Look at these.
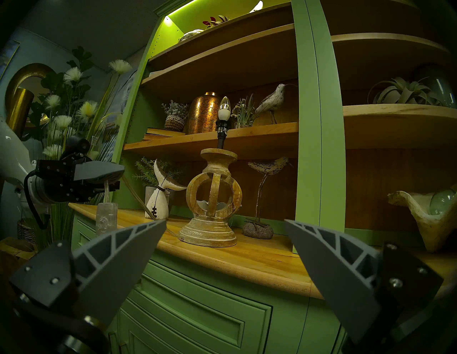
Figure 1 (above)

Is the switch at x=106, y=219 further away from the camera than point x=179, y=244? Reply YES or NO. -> NO.
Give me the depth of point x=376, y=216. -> The distance between the camera and point x=376, y=216 comes out to 49.2 cm.
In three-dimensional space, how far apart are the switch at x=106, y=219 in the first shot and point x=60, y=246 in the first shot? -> The distance separating the switch at x=106, y=219 in the first shot and point x=60, y=246 in the first shot is roughly 19.1 cm.
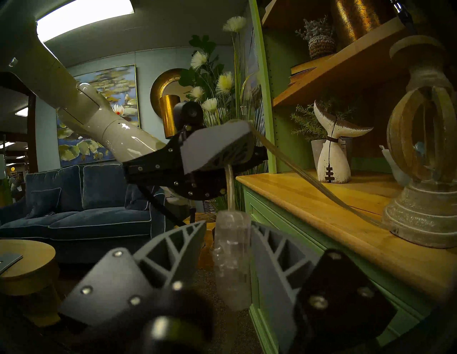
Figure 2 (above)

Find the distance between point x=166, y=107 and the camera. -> Along the camera's viewing axis, point x=166, y=107 is 170.2 cm out.
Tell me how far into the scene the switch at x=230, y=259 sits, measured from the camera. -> By my estimate, the switch at x=230, y=259 is 10.9 cm from the camera.
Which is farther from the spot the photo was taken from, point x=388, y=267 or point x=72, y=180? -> Of point x=388, y=267 and point x=72, y=180, the one with the larger depth is point x=72, y=180.
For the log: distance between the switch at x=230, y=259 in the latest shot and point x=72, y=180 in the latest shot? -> As the crow flies, the switch at x=230, y=259 in the latest shot to point x=72, y=180 in the latest shot is 235.9 cm.
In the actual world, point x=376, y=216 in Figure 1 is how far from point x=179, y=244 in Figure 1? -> The segment joining point x=376, y=216 in Figure 1 and point x=179, y=244 in Figure 1 has a length of 60.5 cm.
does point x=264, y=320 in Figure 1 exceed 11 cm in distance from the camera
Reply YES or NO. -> YES.
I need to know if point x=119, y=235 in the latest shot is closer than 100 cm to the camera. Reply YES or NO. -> NO.
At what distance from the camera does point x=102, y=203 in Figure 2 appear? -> By my estimate, point x=102, y=203 in Figure 2 is 165.6 cm from the camera.
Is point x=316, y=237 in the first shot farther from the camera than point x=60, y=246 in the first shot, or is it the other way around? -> Of point x=316, y=237 in the first shot and point x=60, y=246 in the first shot, the one farther from the camera is point x=316, y=237 in the first shot.
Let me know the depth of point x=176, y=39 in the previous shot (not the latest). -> The z-distance from the camera to point x=176, y=39 in the previous shot (not the latest) is 109.1 cm.
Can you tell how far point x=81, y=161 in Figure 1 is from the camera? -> The camera is separated from point x=81, y=161 in Figure 1 by 23.8 cm.
